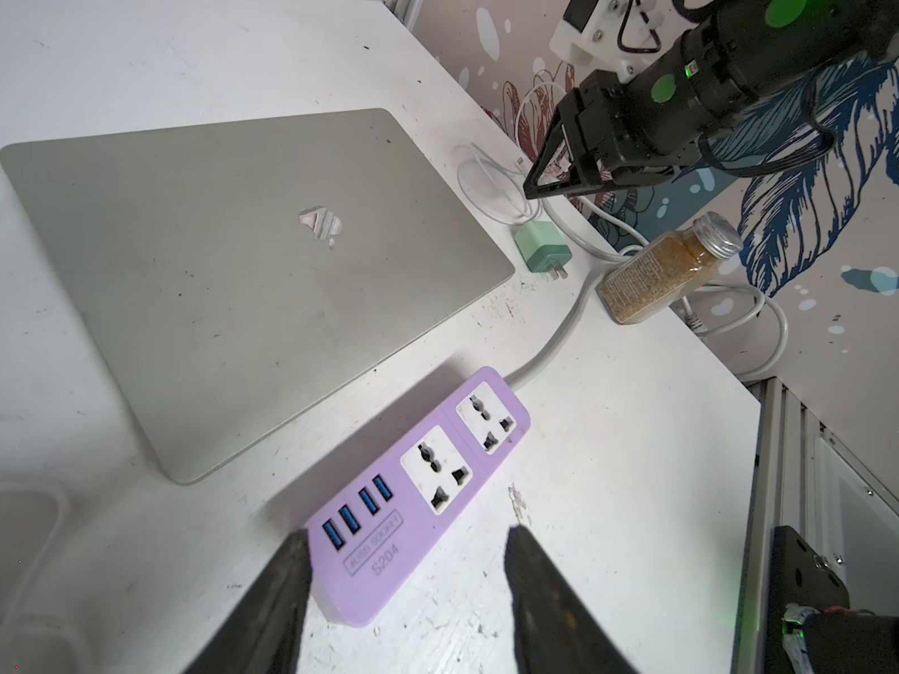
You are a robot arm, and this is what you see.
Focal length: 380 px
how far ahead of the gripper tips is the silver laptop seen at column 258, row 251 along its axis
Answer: 18.0 cm.
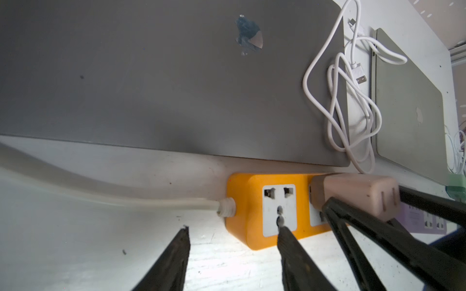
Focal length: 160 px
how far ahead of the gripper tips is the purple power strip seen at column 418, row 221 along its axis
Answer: 9.5 cm.
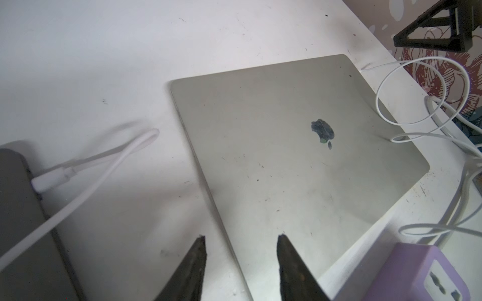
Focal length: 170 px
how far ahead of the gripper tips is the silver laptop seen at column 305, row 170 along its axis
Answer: 8.5 cm.
